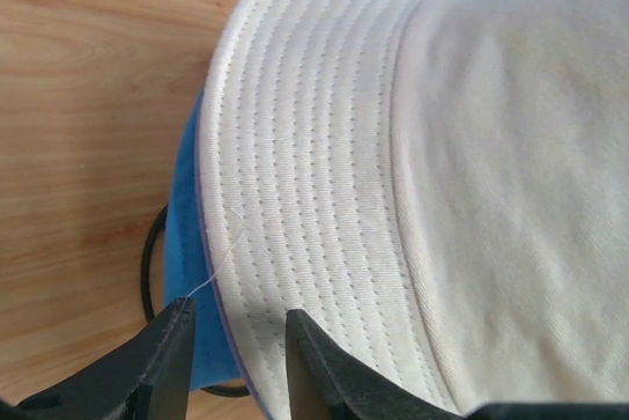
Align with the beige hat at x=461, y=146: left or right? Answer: right
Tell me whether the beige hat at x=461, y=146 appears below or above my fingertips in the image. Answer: above
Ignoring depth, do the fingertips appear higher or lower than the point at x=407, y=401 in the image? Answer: higher
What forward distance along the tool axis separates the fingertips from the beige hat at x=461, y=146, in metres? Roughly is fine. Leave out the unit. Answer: 0.04
